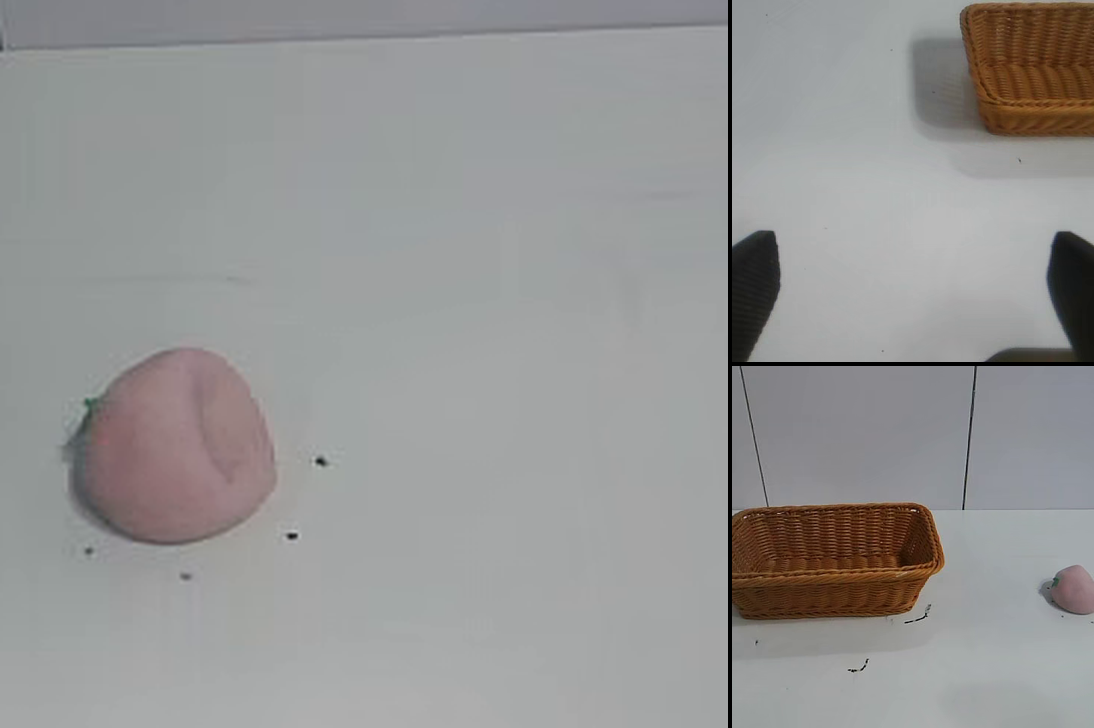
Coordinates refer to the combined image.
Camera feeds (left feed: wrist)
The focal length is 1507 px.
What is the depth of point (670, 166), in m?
0.611
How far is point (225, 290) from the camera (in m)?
0.573
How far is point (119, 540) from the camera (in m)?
0.485
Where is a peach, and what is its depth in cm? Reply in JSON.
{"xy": [175, 449], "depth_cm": 47.0}
